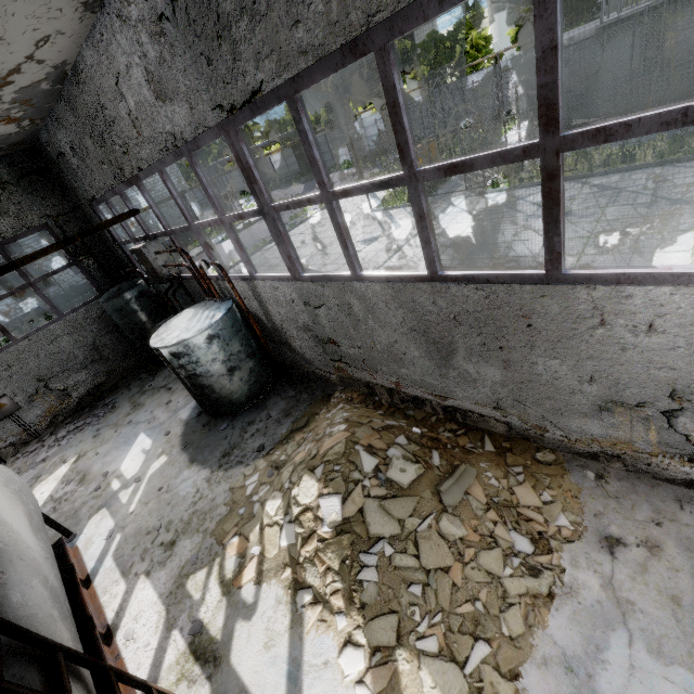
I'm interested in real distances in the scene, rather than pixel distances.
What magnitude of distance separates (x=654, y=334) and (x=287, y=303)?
5351 mm

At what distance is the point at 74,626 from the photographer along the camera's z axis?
3748mm

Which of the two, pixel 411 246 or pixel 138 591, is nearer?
pixel 138 591

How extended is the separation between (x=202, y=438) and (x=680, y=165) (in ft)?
51.7

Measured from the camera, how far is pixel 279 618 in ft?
14.1

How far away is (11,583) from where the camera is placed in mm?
3279

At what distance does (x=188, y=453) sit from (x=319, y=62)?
23.9 ft

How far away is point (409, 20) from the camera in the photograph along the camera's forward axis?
282 cm

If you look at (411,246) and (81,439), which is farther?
(411,246)

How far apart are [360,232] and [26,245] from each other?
91.1 feet

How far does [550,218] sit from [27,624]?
5.76m

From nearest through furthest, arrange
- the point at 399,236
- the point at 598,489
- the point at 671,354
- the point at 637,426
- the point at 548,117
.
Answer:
the point at 548,117 < the point at 671,354 < the point at 637,426 < the point at 598,489 < the point at 399,236

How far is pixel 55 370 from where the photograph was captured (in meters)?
10.9

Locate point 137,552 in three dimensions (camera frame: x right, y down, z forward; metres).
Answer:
(-3.55, 3.48, 5.87)

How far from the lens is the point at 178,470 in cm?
721

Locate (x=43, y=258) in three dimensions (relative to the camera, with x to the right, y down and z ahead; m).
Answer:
(-24.40, -7.12, 27.94)

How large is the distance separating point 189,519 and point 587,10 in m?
39.6

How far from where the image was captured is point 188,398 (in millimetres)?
9461

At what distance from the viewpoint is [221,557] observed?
524 cm

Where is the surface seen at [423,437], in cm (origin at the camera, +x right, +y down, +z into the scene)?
(118, 139, 534)

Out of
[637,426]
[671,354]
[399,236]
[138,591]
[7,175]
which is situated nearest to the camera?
[671,354]

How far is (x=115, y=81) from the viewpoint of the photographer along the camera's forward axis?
566 centimetres

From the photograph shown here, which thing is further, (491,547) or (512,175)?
(512,175)
